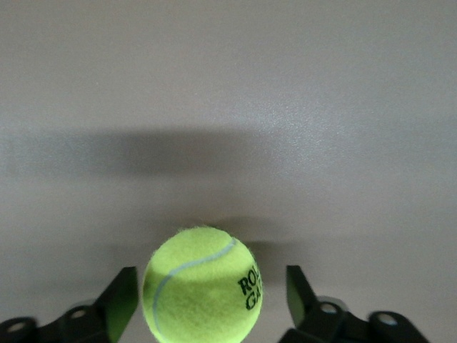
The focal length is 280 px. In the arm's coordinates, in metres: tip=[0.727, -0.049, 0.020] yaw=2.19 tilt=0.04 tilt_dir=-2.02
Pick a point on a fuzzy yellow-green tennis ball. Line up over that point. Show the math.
Fuzzy yellow-green tennis ball: at (203, 284)
Where the gripper would land: (211, 273)
Gap right in the image ≈ -0.001 m
Gap up in the image ≈ 0.007 m (measured parallel to the ground, though from here the point appears below the landing spot)
Image right, in the arm's axes = (cos(yaw), sin(yaw)) = (cos(2.19), sin(2.19)) = (-0.580, 0.814)
Image up, in the arm's axes = (-sin(yaw), cos(yaw)) = (-0.814, -0.580)
Move = gap right × image right + gap up × image up = -0.001 × (-0.580, 0.814) + 0.007 × (-0.814, -0.580) = (-0.005, -0.005) m
Target = tip + move = (0.727, -0.049) + (-0.005, -0.005) = (0.722, -0.054) m
Length of the move = √((-0.005)² + (-0.005)²) = 0.007 m
Lined up already (within 0.02 m)? 0.007 < 0.02, so yes
